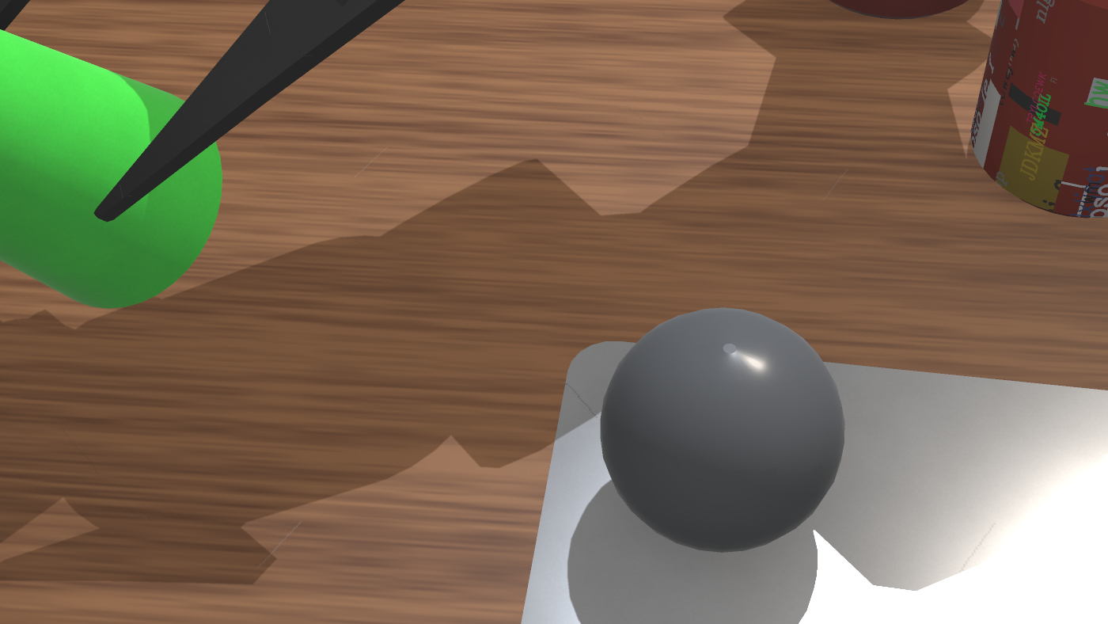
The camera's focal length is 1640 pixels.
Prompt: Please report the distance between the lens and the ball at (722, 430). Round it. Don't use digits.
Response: forty-two centimetres

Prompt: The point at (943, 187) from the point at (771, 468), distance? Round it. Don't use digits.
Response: eighteen centimetres

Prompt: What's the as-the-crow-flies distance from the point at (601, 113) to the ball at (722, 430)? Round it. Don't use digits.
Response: twenty centimetres

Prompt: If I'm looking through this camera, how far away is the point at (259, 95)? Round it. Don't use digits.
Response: forty-two centimetres

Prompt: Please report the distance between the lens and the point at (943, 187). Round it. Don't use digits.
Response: fifty-six centimetres

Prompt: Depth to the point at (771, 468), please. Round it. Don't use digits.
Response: forty-two centimetres

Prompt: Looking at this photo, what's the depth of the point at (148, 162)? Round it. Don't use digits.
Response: forty-two centimetres

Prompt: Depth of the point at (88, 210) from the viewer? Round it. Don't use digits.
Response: forty-three centimetres

